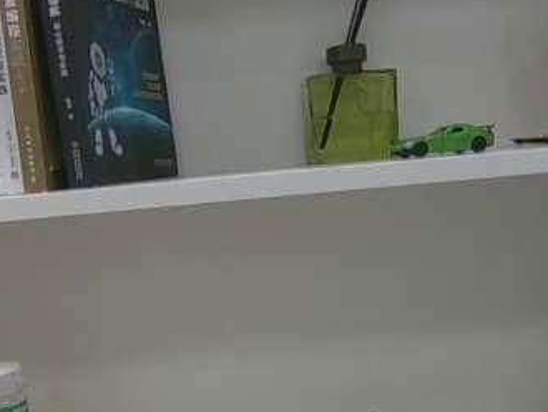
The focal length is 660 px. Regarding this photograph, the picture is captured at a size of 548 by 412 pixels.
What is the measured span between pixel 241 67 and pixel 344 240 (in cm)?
21.6

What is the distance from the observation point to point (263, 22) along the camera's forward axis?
71.2 cm

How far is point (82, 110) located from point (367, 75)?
30.4 cm

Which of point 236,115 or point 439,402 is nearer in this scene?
point 236,115

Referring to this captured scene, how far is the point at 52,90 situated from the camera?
51.5cm

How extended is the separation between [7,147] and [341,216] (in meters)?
0.369

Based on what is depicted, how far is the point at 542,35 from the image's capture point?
75.2cm

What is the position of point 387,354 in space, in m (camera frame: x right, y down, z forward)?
(0.127, 0.169, 0.753)

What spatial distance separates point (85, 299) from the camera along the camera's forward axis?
70.6 centimetres

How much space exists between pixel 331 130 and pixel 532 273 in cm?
28.3

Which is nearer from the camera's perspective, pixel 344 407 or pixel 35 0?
pixel 35 0

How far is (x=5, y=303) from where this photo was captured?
2.279ft

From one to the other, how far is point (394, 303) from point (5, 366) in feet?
1.432

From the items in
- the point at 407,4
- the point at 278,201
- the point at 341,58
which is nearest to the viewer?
the point at 278,201

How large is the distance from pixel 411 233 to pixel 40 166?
41.6cm

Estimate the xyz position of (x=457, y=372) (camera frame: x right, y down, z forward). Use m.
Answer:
(0.207, 0.192, 0.765)

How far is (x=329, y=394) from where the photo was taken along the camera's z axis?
74.9 cm

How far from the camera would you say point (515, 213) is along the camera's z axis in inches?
29.93

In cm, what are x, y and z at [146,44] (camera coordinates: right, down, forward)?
(-12.7, -15.9, 65.7)

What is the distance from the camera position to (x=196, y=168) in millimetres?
623

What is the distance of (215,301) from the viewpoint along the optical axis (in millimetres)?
725

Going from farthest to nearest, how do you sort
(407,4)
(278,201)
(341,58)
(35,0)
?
(407,4)
(341,58)
(278,201)
(35,0)
